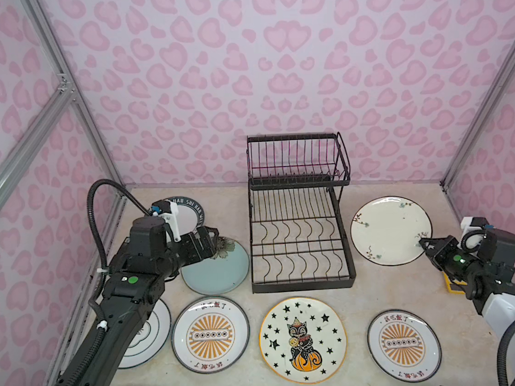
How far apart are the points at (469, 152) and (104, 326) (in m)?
1.16
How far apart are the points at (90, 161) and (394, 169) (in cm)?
102.3
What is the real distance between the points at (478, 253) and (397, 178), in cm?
61.2
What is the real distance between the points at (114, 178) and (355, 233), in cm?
84.7
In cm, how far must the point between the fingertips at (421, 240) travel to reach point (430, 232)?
3.1
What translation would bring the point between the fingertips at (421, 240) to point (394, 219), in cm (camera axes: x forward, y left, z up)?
6.9, 3.9, 5.1
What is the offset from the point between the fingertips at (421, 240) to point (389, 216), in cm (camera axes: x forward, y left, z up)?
7.7, 5.1, 6.0
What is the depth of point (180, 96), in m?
1.01
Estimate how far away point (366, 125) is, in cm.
108.8
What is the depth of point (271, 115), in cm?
105.9
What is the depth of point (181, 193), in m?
1.22
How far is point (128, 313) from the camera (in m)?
0.52
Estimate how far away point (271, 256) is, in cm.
102.3
